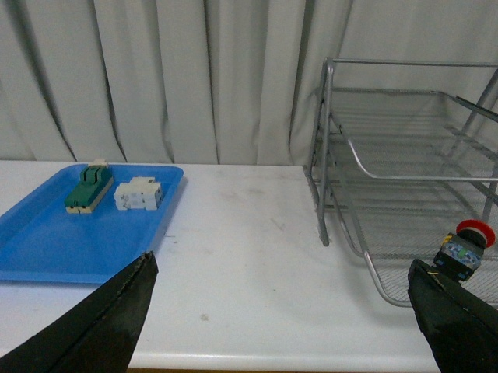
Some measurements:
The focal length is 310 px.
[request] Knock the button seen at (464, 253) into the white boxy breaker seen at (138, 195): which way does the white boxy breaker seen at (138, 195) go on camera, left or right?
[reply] left
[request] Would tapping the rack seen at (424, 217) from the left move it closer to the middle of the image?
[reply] no
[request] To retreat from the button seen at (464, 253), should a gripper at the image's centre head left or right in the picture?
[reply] left
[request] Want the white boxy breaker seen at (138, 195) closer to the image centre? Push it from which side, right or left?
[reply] left
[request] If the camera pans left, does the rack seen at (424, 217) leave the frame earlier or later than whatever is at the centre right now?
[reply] earlier
